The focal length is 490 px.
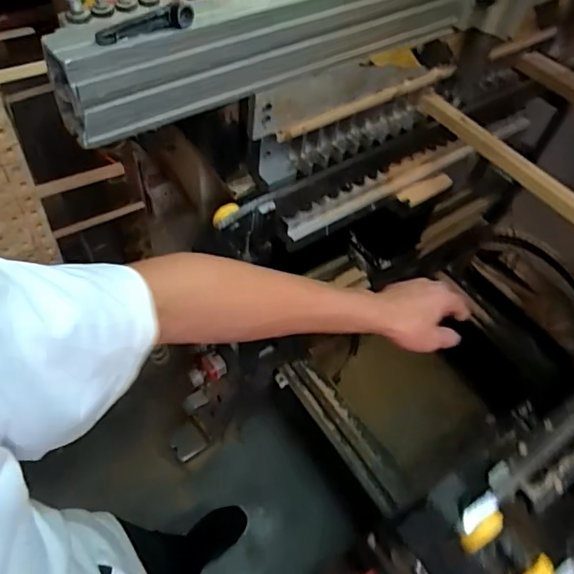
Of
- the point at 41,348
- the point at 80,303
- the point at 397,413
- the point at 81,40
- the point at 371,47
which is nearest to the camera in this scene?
the point at 41,348

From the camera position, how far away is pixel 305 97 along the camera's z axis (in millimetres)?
683

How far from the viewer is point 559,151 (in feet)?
5.680

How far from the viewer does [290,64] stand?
0.626m

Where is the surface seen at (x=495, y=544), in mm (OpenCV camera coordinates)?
(245, 303, 605)

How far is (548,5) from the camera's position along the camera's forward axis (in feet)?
3.068

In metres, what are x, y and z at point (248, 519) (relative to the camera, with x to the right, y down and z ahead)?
(-0.108, 0.646, 1.403)

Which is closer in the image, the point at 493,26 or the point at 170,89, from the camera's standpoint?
the point at 170,89

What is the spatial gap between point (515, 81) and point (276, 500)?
1229 mm

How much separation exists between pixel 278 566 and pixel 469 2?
139.5cm

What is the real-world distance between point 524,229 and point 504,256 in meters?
0.149

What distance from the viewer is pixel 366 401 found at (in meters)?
1.861

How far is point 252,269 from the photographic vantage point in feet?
1.503

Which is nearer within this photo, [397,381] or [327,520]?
[327,520]

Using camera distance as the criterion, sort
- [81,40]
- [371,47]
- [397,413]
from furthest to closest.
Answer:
[397,413] → [371,47] → [81,40]

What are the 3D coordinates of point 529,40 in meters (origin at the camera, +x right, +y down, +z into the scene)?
(0.469, -0.477, 0.954)

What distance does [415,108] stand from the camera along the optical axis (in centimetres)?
93.6

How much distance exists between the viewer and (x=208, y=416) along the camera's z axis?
141.8 cm

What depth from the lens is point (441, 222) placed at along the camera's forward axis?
1445 millimetres

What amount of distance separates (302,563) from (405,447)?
55.7 centimetres

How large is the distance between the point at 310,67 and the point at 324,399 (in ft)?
2.971

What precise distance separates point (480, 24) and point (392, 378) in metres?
1.325
